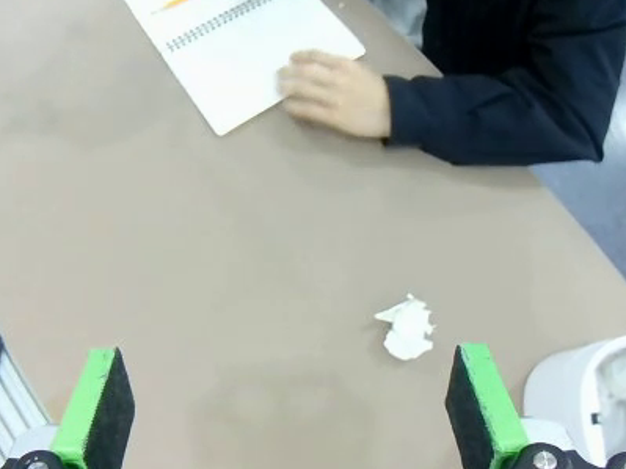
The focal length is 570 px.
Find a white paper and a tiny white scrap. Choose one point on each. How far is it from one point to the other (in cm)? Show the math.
White paper: pixel (229, 66), depth: about 65.6 cm
Tiny white scrap: pixel (407, 344), depth: about 57.5 cm
Difference in the image plane: about 36.9 cm
Depth difference = 65.6 - 57.5 = 8.1 cm
Distance = sqrt(difference in the image plane^2 + depth difference^2) = sqrt(36.9^2 + 8.1^2) = 37.8 cm
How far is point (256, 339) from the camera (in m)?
0.566
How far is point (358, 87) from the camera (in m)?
0.598
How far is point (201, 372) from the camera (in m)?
0.551
